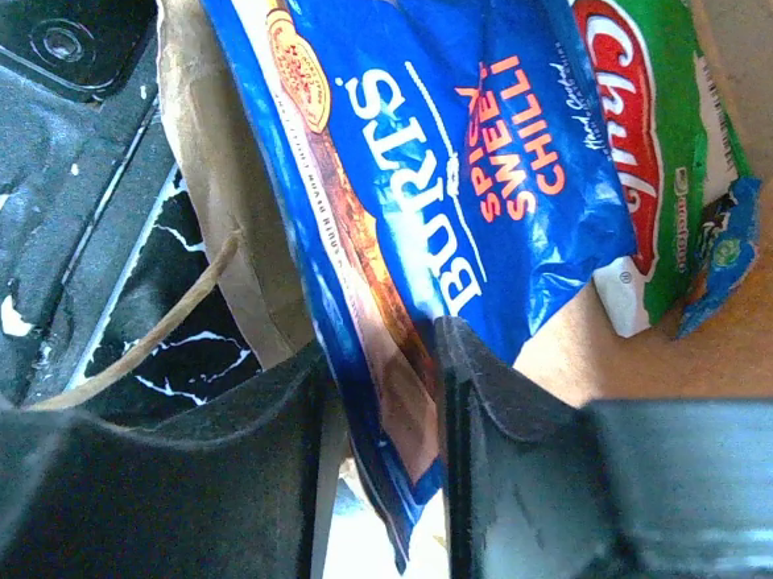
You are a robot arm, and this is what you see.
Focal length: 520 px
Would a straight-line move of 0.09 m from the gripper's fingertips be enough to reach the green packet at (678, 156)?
No.
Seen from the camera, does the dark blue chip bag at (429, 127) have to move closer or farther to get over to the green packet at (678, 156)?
Farther.
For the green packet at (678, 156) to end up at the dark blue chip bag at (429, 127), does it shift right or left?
Left.
